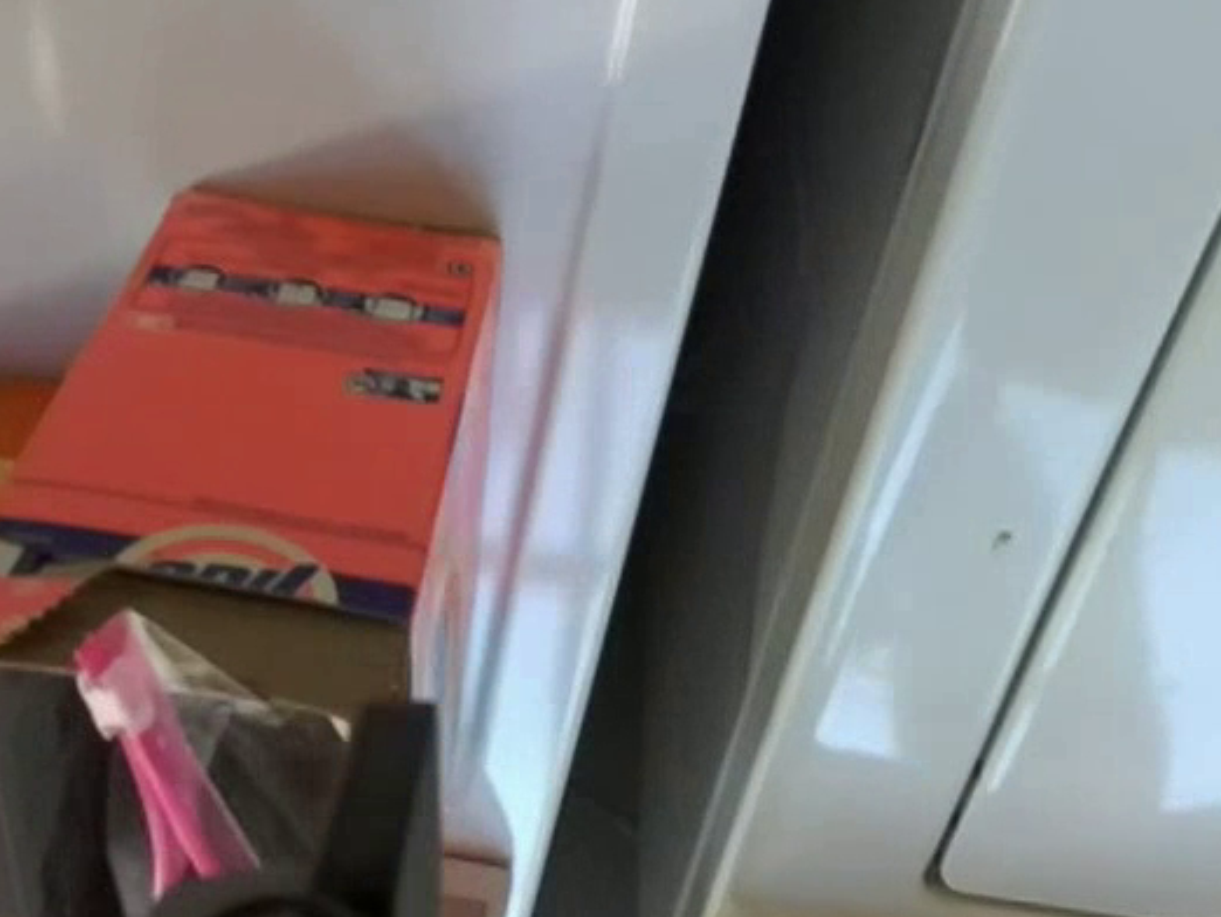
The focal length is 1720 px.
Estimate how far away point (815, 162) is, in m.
0.606
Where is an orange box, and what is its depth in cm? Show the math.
Location: (239, 459)
Opposite edges: (66, 380), (454, 428)
Size in the image = sqrt((454 - 66)^2 + (428 - 380)^2) = 391 px
Physical size: about 9.9 cm
Depth = focal length * physical size / size in the image = 1720 * 9.9 / 391 = 43.5 cm
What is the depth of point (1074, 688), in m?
0.622
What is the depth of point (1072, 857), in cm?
67.7
